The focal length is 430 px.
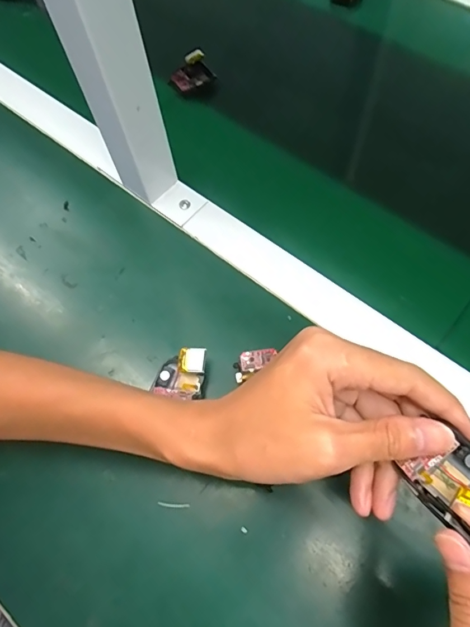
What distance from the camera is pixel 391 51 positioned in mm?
645

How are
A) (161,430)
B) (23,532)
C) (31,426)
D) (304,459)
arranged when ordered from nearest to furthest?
1. (304,459)
2. (161,430)
3. (31,426)
4. (23,532)

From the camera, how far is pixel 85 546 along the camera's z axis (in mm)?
309

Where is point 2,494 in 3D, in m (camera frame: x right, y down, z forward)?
(-0.172, 0.133, 0.321)

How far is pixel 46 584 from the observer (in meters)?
0.299

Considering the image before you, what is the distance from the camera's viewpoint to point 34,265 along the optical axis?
1.312 ft

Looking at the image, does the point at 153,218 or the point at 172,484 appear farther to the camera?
the point at 153,218

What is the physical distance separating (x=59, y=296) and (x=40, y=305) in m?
0.018

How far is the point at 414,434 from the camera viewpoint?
0.216 metres

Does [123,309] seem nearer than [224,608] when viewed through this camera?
No

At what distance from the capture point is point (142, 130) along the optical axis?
35.3 centimetres

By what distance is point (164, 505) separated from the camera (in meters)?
0.314

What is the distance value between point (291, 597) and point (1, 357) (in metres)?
0.249

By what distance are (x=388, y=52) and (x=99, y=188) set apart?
0.496m

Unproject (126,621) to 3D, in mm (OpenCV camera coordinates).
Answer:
(-73, 206, 290)

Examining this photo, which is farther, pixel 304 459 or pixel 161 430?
pixel 161 430

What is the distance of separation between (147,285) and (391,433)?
0.246m

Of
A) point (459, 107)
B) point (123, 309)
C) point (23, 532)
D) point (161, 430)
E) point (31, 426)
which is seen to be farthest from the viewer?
point (459, 107)

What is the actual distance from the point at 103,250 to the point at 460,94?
700 millimetres

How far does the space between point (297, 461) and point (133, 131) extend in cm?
28.1

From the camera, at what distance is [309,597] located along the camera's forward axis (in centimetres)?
28.7

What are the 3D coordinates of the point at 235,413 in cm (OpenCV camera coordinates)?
(0.0, 5.3, 23.2)

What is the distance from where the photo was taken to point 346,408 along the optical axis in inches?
9.96
